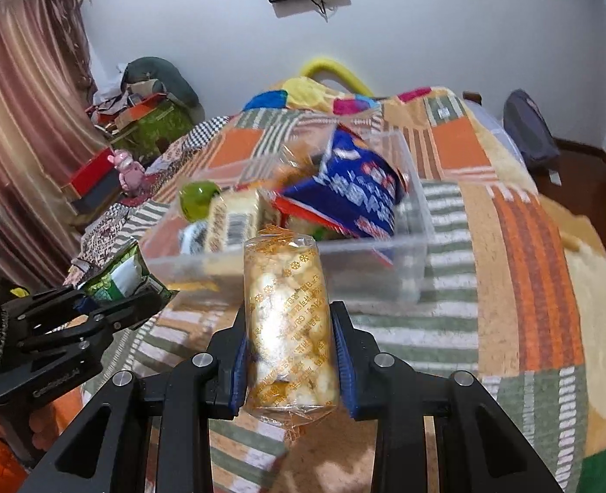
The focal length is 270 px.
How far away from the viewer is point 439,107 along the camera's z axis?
51.6 centimetres

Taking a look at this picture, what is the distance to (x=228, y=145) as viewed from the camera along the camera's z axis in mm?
647

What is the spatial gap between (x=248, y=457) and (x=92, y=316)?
136mm

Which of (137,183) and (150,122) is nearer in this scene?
(137,183)

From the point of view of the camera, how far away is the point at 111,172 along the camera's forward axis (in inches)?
37.71

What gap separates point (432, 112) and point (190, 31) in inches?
61.15

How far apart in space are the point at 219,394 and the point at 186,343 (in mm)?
186

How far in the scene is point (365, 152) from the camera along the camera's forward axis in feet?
0.60

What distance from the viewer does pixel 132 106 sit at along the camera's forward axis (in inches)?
50.90

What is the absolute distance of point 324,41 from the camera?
114.3cm

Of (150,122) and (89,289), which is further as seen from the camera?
(150,122)

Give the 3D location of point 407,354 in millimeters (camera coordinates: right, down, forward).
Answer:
(73, 75, 167)

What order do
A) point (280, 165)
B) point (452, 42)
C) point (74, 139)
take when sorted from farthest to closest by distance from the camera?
1. point (74, 139)
2. point (452, 42)
3. point (280, 165)

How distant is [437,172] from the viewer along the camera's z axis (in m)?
0.42

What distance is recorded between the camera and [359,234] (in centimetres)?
18.1

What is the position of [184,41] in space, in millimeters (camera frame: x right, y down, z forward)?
(-731, -1305, 1210)

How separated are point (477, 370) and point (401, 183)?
15.2 cm

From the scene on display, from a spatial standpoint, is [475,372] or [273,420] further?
[475,372]

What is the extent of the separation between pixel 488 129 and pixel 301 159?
49.3 centimetres

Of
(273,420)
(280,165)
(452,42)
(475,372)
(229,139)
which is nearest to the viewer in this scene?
(273,420)

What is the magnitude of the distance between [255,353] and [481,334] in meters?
0.16

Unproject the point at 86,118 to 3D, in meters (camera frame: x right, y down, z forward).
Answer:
(-1.493, -0.897, 1.257)

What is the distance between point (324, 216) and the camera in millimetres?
181
